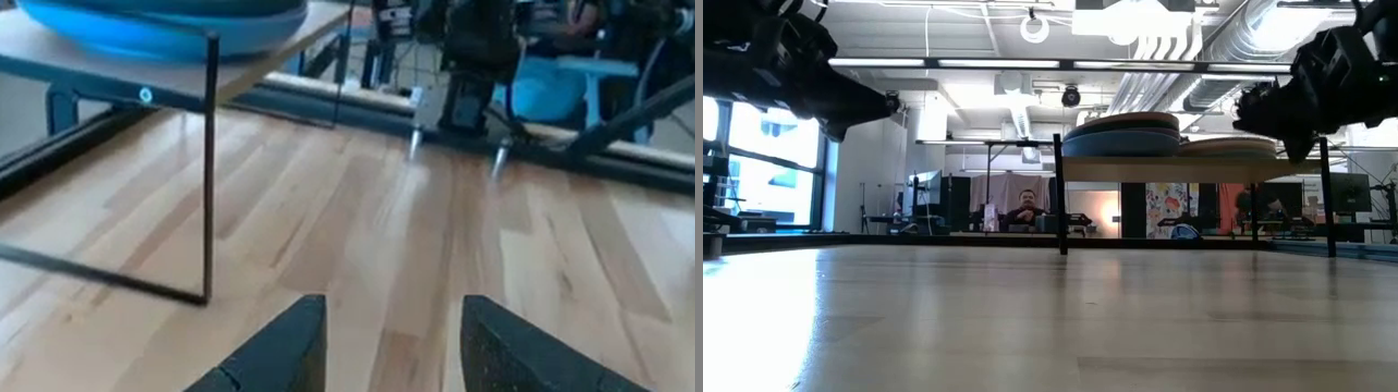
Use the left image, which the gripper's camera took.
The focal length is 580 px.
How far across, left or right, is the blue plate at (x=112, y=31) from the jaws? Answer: 6 in to the left.
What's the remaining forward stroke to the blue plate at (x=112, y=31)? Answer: 9 in.
